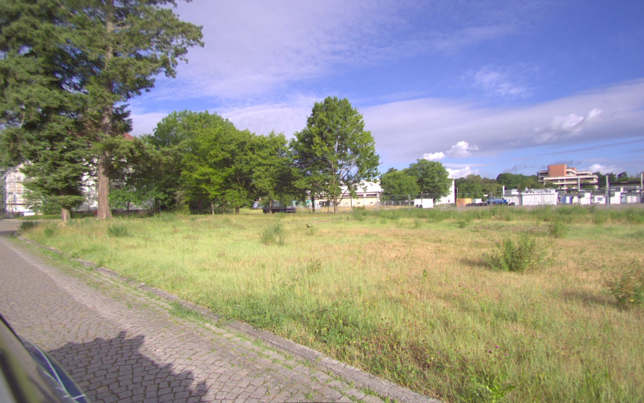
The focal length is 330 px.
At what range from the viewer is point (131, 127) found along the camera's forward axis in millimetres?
31224

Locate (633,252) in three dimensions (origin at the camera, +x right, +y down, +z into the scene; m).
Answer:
(8.19, 1.30, 8.67)

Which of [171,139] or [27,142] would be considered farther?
[171,139]

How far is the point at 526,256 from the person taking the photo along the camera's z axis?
6.66m

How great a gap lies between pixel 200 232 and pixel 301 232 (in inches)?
199

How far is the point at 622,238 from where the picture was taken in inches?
445

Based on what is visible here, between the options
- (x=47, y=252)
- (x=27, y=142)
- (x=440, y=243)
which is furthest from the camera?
(x=27, y=142)

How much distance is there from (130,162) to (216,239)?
18817mm

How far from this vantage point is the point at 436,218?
66.1 feet

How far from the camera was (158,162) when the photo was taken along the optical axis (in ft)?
101

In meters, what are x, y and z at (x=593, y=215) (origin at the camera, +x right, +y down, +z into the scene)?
(16.56, 0.86, 20.02)

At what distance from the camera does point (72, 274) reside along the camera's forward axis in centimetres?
804

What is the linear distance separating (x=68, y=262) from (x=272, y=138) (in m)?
32.1

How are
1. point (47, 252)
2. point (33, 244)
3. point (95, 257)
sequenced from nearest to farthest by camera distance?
point (95, 257)
point (47, 252)
point (33, 244)

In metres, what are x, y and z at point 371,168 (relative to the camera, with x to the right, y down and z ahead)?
(4.88, -2.79, 29.75)

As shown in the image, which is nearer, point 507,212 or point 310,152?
point 507,212

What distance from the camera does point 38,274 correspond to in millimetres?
7895

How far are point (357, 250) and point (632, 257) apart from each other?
6.81 metres

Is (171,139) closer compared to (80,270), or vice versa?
(80,270)

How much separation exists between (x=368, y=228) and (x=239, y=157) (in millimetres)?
24844

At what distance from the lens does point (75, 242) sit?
1234 centimetres

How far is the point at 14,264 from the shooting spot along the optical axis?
388 inches

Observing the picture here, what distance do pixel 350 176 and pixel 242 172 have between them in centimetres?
1681
